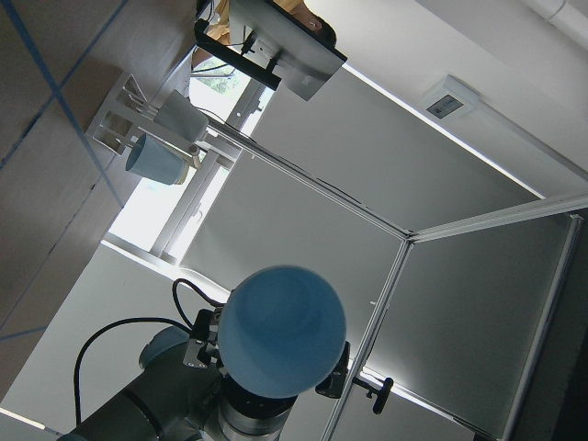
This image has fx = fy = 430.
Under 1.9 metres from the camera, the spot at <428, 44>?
No

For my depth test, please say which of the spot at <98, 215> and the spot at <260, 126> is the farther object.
The spot at <260, 126> is more distant.

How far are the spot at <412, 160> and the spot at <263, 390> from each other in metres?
They're about 2.81 metres apart.

